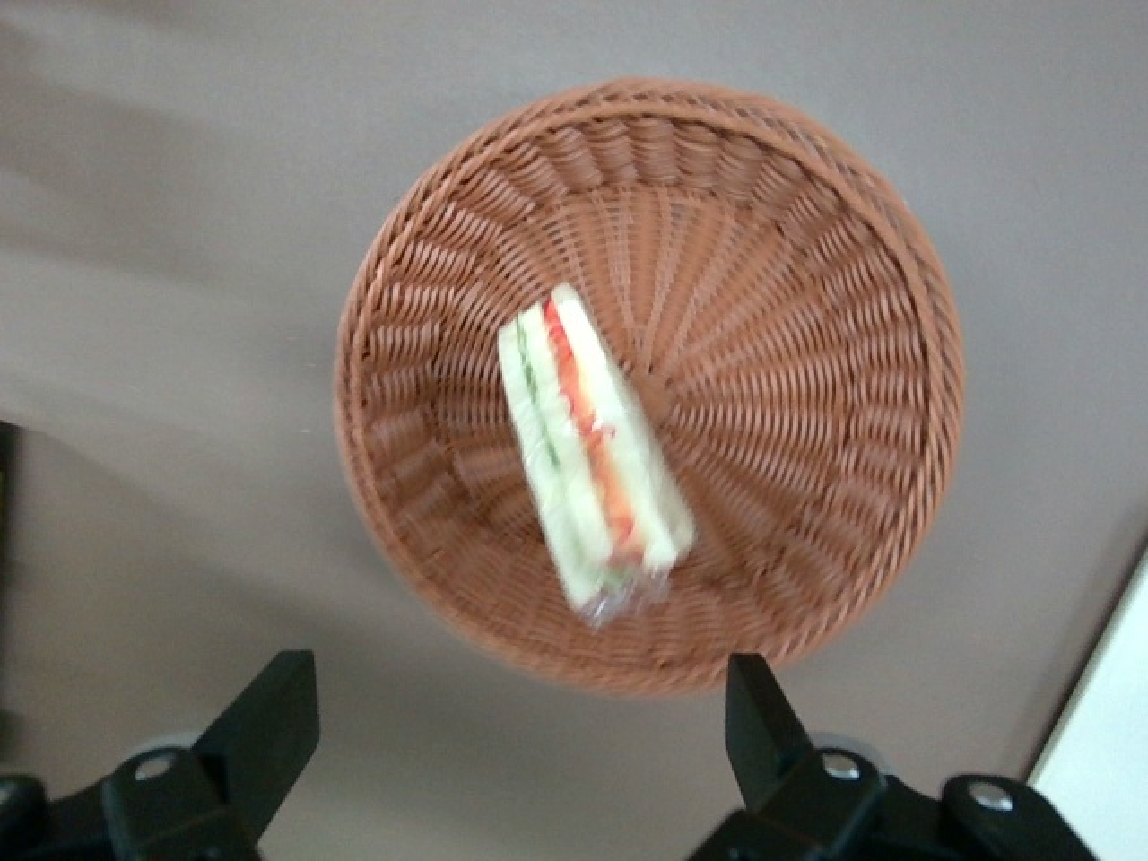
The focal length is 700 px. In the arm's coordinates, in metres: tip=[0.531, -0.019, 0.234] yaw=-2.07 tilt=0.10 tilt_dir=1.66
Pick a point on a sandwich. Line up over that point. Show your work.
Sandwich: at (591, 449)
Where the gripper would land: (573, 502)
Error right in the image ≈ 0.006 m
Error up in the image ≈ 0.019 m
Image right, in the arm's axes = (cos(yaw), sin(yaw)) = (cos(-2.07), sin(-2.07)) = (-0.479, -0.878)
Image up, in the arm's axes = (-sin(yaw), cos(yaw)) = (0.878, -0.479)
Move = error right · image right + error up · image up = 0.006 · (-0.479, -0.878) + 0.019 · (0.878, -0.479) = (0.014, -0.014) m
New position = tip + move = (0.531, -0.019) + (0.014, -0.014) = (0.545, -0.033) m
Length of the move = √(0.014² + (-0.014)²) = 0.01980 m
Lined up before the move (within 0.02 m)? 0.01980 < 0.02, so yes
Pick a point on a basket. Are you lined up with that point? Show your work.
Basket: at (790, 357)
Where the gripper would land: (573, 502)
Error right in the image ≈ 0.102 m
Error up in the image ≈ 0.049 m
Image right, in the arm's axes = (cos(yaw), sin(yaw)) = (cos(-2.07), sin(-2.07)) = (-0.479, -0.878)
Image up, in the arm's axes = (-sin(yaw), cos(yaw)) = (0.878, -0.479)
Move = error right · image right + error up · image up = 0.102 · (-0.479, -0.878) + 0.049 · (0.878, -0.479) = (-0.006, -0.113) m
New position = tip + move = (0.531, -0.019) + (-0.006, -0.113) = (0.525, -0.132) m
Length of the move = √((-0.006)² + (-0.113)²) = 0.113 m
Lined up (within 0.02 m)? 0.113 ≥ 0.02, so no
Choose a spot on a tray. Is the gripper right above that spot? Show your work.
Tray: at (1114, 756)
Where the gripper would land: (573, 502)
Error right in the image ≈ 0.307 m
Error up in the image ≈ -0.187 m
Image right, in the arm's axes = (cos(yaw), sin(yaw)) = (cos(-2.07), sin(-2.07)) = (-0.479, -0.878)
Image up, in the arm's axes = (-sin(yaw), cos(yaw)) = (0.878, -0.479)
Move = error right · image right + error up · image up = 0.307 · (-0.479, -0.878) + (-0.187) · (0.878, -0.479) = (-0.311, -0.180) m
New position = tip + move = (0.531, -0.019) + (-0.311, -0.180) = (0.220, -0.199) m
Length of the move = √((-0.311)² + (-0.180)²) = 0.359 m
Lined up (within 0.02 m)? 0.359 ≥ 0.02, so no
